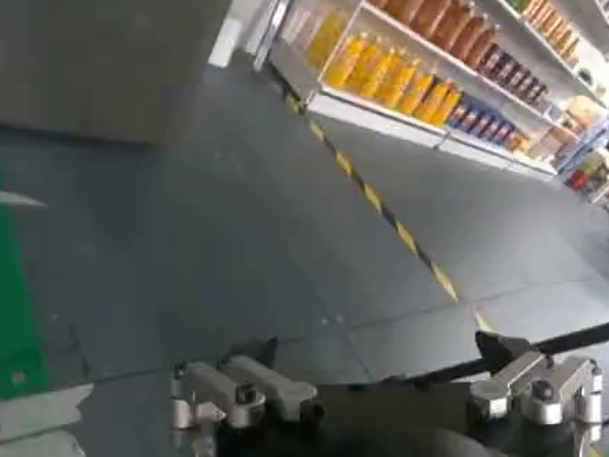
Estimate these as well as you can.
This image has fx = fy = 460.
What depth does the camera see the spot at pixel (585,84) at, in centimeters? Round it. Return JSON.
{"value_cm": 292}

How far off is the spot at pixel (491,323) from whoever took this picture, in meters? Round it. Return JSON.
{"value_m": 1.23}

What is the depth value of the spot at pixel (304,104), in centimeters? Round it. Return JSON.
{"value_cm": 175}

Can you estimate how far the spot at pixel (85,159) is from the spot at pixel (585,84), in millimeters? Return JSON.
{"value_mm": 3217}

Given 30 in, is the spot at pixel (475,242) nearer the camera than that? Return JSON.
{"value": false}

